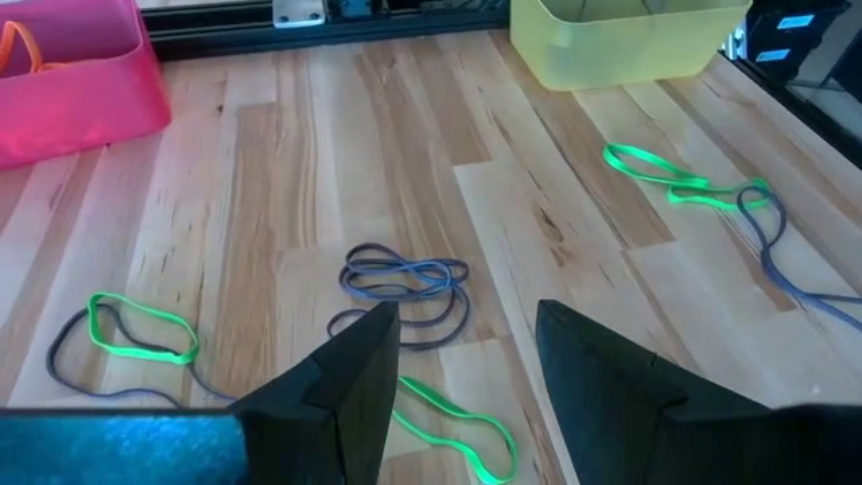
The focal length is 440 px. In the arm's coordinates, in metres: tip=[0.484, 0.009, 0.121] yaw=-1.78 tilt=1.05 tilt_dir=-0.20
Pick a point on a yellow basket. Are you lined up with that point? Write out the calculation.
Yellow basket: pixel (590, 42)
Going straight down, the gripper lands at: (460, 459)
Gap right in the picture ≈ 0.121 m
Gap up in the picture ≈ 0.309 m
Picture right, in the arm's axes = (cos(yaw), sin(yaw)) = (cos(-1.78), sin(-1.78)) = (-0.208, -0.978)
Picture up, in the arm's axes = (-sin(yaw), cos(yaw)) = (0.978, -0.208)
Move = gap right · picture right + gap up · picture up = 0.121 · (-0.208, -0.978) + 0.309 · (0.978, -0.208) = (0.277, -0.183) m
Goal = tip + move = (0.484, 0.009) + (0.277, -0.183) = (0.761, -0.174) m
Distance to move = √(0.277² + (-0.183)²) = 0.332 m
Lined up (within 0.02 m)? 0.332 ≥ 0.02, so no
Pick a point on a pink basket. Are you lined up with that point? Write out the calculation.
Pink basket: pixel (90, 103)
Going straight down, the gripper lands at: (460, 459)
Gap right in the picture ≈ -0.260 m
Gap up in the picture ≈ 0.226 m
Picture right, in the arm's axes = (cos(yaw), sin(yaw)) = (cos(-1.78), sin(-1.78)) = (-0.208, -0.978)
Picture up, in the arm's axes = (-sin(yaw), cos(yaw)) = (0.978, -0.208)
Move = gap right · picture right + gap up · picture up = -0.260 · (-0.208, -0.978) + 0.226 · (0.978, -0.208) = (0.275, 0.207) m
Goal = tip + move = (0.484, 0.009) + (0.275, 0.207) = (0.759, 0.216) m
Distance to move = √(0.275² + 0.207²) = 0.344 m
Lined up (within 0.02 m)? 0.344 ≥ 0.02, so no
